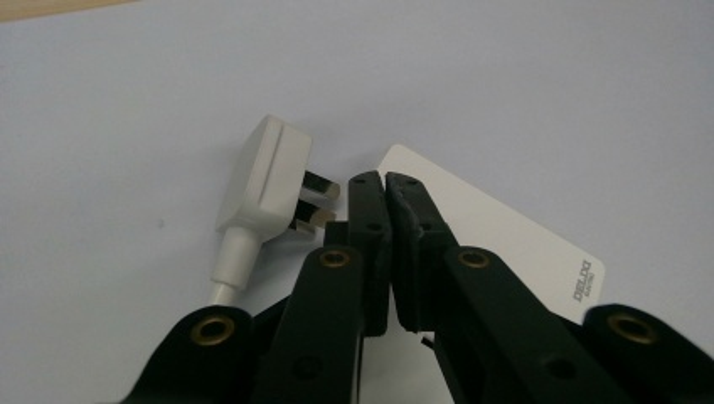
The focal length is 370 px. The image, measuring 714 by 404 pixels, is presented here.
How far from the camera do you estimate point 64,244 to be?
0.406 ft

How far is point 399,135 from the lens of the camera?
6.25 inches

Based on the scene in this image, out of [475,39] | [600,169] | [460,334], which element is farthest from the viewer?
[475,39]

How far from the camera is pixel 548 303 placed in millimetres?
112

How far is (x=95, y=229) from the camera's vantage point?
0.127 m

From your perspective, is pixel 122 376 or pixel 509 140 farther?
pixel 509 140

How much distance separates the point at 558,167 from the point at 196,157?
0.511ft

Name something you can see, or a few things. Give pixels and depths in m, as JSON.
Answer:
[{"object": "power strip", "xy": [507, 244], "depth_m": 0.119}]

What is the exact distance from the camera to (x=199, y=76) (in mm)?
158

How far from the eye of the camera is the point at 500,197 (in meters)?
0.153

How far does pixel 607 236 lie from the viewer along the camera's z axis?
15.5 cm

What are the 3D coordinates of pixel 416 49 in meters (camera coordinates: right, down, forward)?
(0.030, -0.076, 0.181)

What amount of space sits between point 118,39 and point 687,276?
26.6 centimetres

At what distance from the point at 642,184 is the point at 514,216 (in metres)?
0.092

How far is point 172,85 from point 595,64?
8.36 inches

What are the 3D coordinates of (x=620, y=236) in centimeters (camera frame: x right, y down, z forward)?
(11.3, 1.5, 15.6)

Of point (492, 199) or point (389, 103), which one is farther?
point (389, 103)

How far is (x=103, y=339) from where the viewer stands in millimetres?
115
